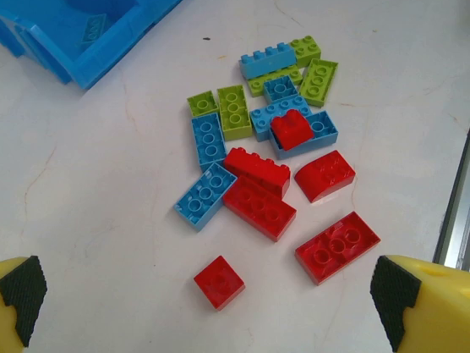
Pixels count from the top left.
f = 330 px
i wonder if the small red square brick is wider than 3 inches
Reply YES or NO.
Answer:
NO
